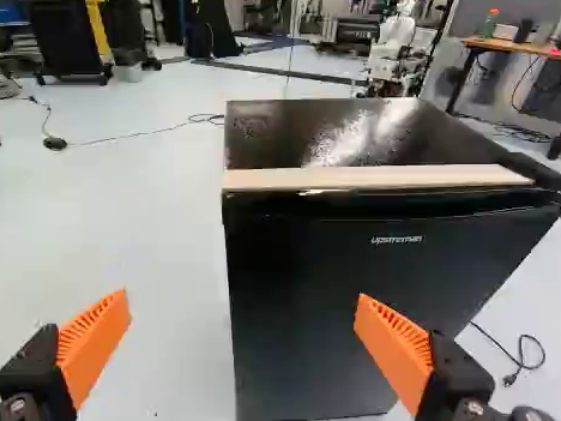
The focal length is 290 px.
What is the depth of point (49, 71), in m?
3.657
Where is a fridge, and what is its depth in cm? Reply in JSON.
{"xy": [331, 296], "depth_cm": 45.6}
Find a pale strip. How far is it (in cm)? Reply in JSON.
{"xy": [379, 178], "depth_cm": 39.4}
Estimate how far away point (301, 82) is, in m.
4.171
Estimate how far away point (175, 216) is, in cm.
157.7
